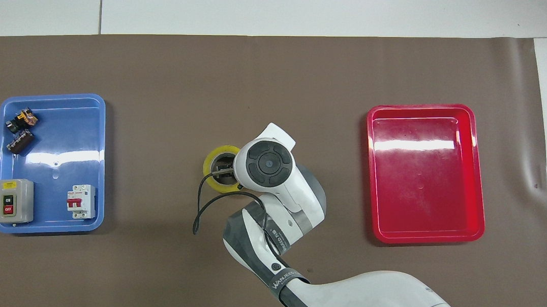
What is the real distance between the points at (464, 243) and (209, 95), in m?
0.72
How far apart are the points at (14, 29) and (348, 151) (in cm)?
92.0
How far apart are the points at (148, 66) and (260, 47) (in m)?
0.29
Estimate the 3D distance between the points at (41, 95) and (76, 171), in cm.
21.7
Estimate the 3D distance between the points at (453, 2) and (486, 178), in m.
0.47
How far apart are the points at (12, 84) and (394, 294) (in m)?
0.98
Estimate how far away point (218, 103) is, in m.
0.88
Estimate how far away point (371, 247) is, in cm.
84.2
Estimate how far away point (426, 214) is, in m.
0.84
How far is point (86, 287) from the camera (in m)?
0.82
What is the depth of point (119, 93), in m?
0.88
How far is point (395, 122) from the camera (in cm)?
87.1
